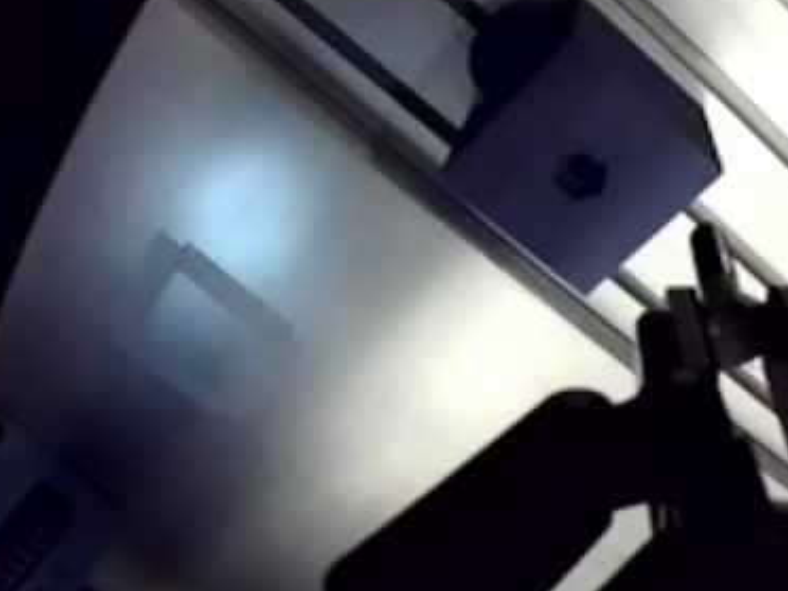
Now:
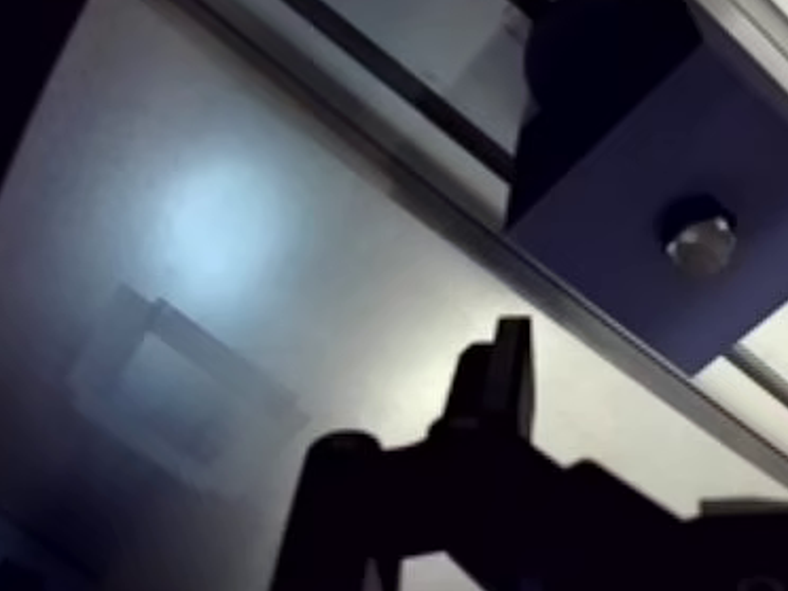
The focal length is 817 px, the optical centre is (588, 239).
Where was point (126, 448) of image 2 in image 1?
[153, 376]
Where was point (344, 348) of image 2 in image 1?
[332, 285]
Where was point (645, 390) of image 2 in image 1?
[572, 326]
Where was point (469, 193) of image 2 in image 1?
[429, 160]
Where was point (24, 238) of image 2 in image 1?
[81, 194]
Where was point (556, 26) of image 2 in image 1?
[492, 33]
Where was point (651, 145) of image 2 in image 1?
[538, 110]
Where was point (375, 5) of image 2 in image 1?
[358, 15]
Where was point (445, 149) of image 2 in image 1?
[411, 125]
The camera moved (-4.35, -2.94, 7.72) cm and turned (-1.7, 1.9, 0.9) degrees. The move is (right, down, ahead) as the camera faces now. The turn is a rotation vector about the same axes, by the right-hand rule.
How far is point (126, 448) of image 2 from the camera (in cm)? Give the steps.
Same point in image 1: (153, 376)
Lens distortion: too large to triangulate
Depth by eye ≈ 34.2 cm
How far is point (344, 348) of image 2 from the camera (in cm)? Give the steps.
Same point in image 1: (332, 285)
Lens distortion: too large to triangulate
Depth by eye ≈ 31.0 cm
